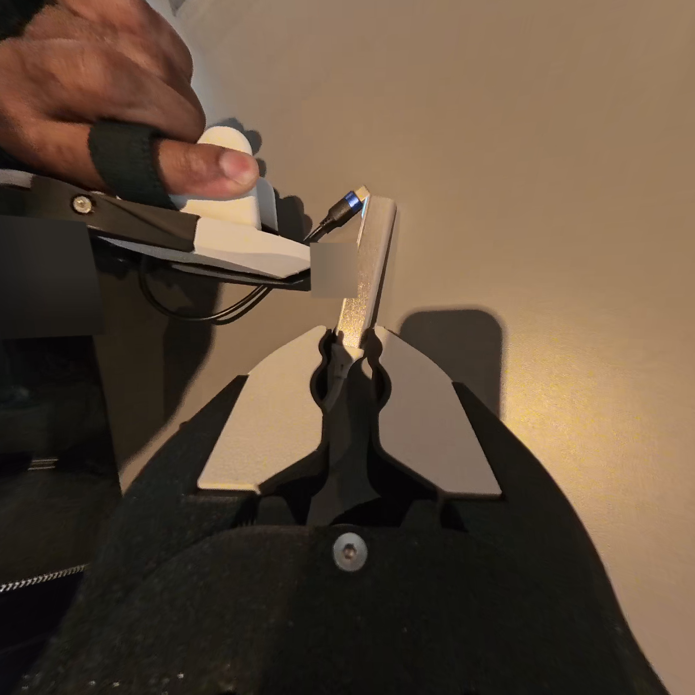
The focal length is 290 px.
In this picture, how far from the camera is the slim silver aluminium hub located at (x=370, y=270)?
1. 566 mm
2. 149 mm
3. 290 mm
2
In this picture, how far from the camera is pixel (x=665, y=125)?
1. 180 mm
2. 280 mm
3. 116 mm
3
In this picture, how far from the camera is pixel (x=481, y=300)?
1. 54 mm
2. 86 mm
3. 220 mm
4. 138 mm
4
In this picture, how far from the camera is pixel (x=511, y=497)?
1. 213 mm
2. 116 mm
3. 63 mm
3
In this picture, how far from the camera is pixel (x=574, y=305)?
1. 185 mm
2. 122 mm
2
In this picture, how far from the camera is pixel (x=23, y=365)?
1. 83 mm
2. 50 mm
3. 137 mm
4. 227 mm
3
